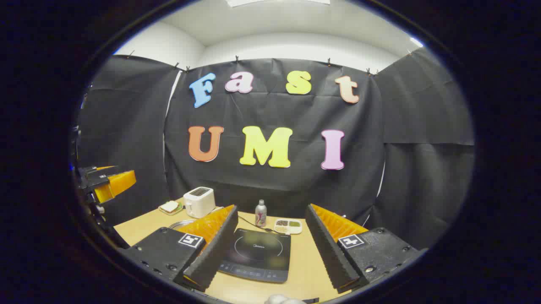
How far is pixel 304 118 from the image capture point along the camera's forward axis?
0.91 meters

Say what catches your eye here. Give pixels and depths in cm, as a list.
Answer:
- cooktop (257,255): 39.6 cm

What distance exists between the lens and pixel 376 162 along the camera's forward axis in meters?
0.78

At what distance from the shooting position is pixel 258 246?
1.493ft

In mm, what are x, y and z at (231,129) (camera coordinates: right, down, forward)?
(-296, -216, 956)

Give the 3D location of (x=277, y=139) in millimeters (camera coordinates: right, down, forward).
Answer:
(39, -119, 924)

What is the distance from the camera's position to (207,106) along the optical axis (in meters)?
0.97

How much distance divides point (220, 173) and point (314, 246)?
0.81m

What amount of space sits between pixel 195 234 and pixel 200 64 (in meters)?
1.79

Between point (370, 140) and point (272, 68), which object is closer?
point (370, 140)

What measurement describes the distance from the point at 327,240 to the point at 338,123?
0.96 m

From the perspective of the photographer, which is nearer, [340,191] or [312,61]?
[340,191]

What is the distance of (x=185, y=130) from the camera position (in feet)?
3.19

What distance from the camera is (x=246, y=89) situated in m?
0.97

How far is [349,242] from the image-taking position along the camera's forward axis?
0.06m

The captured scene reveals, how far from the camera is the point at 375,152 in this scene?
78.9 cm

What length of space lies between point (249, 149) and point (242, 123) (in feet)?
0.74
